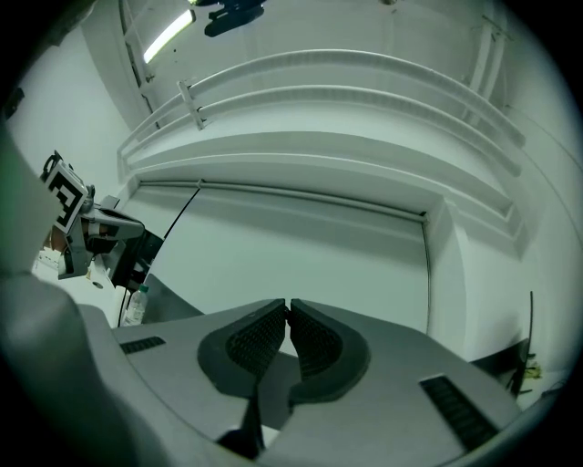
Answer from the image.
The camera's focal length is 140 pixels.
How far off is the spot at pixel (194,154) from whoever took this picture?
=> Somewhere near 109.1 centimetres.
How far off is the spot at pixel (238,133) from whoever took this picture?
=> Somewhere near 86.8 centimetres.
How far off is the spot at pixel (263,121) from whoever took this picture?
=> Somewhere near 90.6 centimetres.
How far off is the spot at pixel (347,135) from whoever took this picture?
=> Somewhere near 67.4 centimetres.
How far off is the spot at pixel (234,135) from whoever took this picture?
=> Somewhere near 86.5 centimetres.
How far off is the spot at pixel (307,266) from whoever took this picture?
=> Somewhere near 63.9 centimetres.
